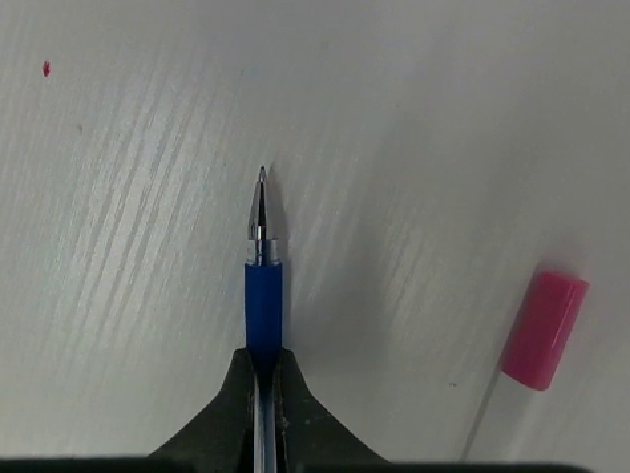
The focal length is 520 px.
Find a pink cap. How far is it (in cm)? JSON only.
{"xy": [554, 302], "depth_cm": 13.5}
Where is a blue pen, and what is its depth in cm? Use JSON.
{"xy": [265, 277], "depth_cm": 13.9}
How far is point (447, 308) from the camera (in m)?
0.144
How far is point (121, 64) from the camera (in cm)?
13.7
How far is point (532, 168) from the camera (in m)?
0.134
